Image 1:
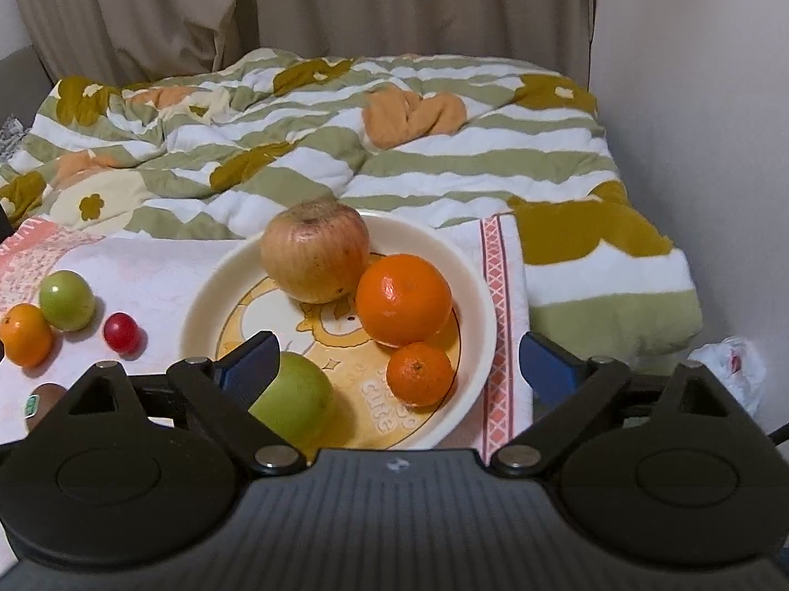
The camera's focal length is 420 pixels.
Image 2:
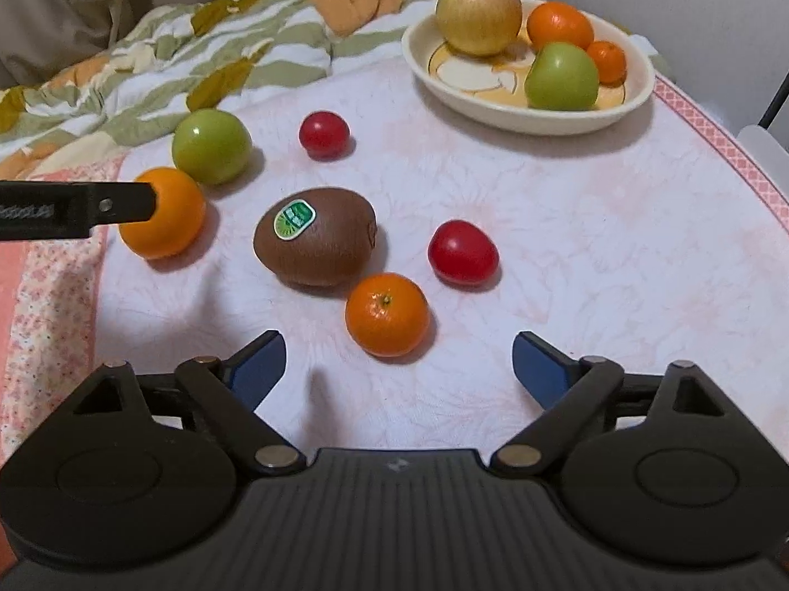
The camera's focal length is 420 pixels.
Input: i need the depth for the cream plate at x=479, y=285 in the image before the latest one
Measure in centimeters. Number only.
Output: 25.1
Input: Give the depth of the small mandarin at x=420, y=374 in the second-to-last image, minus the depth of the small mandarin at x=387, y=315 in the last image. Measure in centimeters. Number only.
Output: 4.0
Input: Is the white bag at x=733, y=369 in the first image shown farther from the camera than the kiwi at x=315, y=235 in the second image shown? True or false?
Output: true
